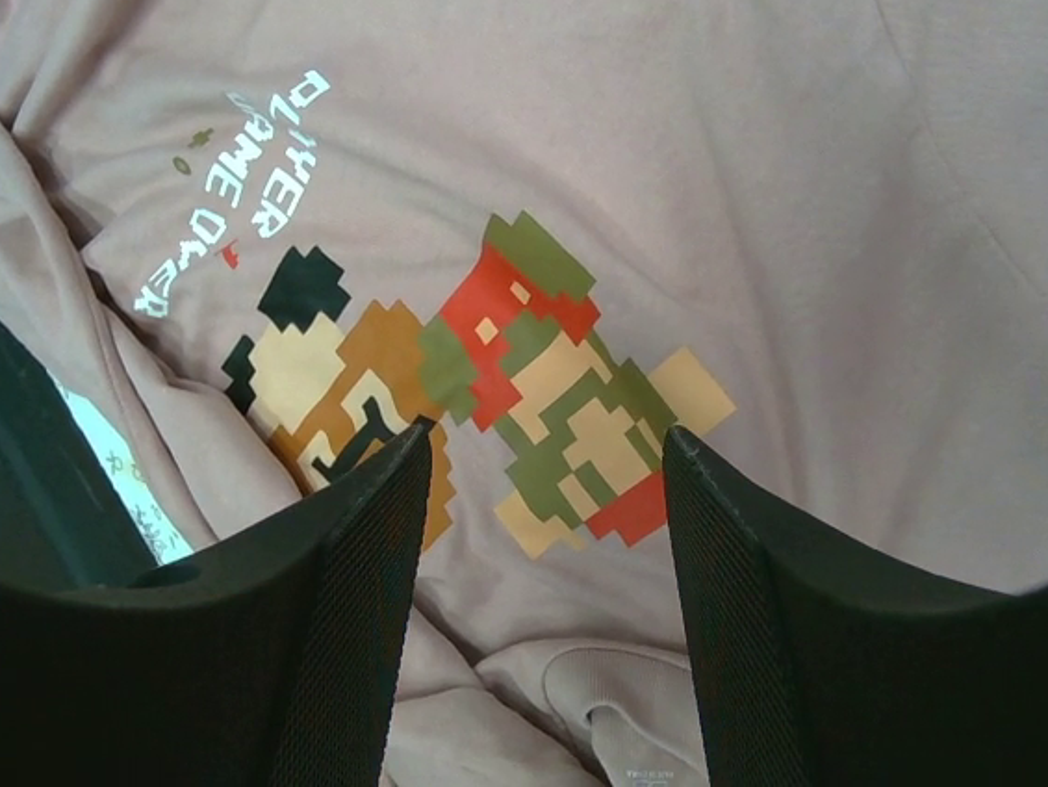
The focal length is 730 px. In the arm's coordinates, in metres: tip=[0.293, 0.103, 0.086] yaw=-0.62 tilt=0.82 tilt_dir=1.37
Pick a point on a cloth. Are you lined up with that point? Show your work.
Cloth: at (557, 179)
Where the gripper would land if it went straight down: (647, 382)
Gap right in the image ≈ -0.029 m
Gap up in the image ≈ 0.060 m
Image right, in the arm's axes = (cos(yaw), sin(yaw)) = (cos(-0.62), sin(-0.62)) = (0.814, -0.581)
Image up, in the arm's axes = (-sin(yaw), cos(yaw)) = (0.581, 0.814)
Move = gap right × image right + gap up × image up = -0.029 × (0.814, -0.581) + 0.060 × (0.581, 0.814) = (0.011, 0.066) m
Goal = tip + move = (0.293, 0.103) + (0.011, 0.066) = (0.304, 0.169) m
Length of the move = √(0.011² + 0.066²) = 0.067 m
Lined up (within 0.02 m)? 0.067 ≥ 0.02, so no
